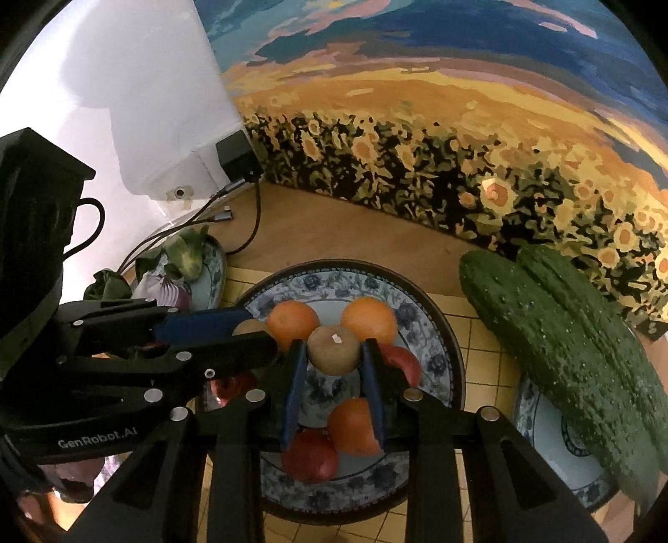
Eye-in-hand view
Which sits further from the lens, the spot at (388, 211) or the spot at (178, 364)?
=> the spot at (388, 211)
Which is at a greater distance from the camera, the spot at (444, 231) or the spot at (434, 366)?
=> the spot at (444, 231)
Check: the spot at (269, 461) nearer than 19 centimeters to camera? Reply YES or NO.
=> YES
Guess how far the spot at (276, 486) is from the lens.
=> around 12 centimeters
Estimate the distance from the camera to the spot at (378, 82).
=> around 13 centimeters
